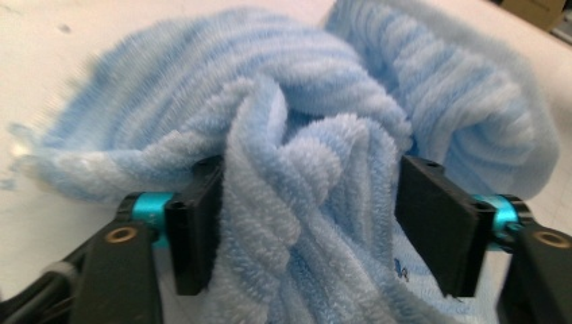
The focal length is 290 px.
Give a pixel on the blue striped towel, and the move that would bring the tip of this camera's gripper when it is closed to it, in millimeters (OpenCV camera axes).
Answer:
(304,168), offset (-5, -6, -36)

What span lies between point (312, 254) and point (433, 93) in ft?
0.246

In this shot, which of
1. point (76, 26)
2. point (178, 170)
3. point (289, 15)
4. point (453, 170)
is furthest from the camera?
point (289, 15)

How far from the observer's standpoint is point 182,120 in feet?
0.317

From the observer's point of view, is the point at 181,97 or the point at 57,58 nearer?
the point at 181,97

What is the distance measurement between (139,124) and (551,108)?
0.351 meters

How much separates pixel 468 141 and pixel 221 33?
0.342 ft

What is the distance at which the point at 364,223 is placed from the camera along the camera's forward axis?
0.091m

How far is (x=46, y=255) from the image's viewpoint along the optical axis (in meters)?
0.108

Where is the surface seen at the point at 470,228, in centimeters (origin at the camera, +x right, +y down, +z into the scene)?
(4.2, 1.5, 6.6)

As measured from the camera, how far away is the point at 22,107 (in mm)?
144

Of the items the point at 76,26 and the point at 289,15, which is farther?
the point at 289,15

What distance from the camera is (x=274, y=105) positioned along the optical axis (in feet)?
0.287

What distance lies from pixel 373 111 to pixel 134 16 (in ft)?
0.658

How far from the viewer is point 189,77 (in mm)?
103

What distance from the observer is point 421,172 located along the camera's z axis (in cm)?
8.6

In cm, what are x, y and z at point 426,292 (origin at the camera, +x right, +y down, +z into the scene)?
(5.4, 5.0, 11.1)

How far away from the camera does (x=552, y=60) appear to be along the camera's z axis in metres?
0.354
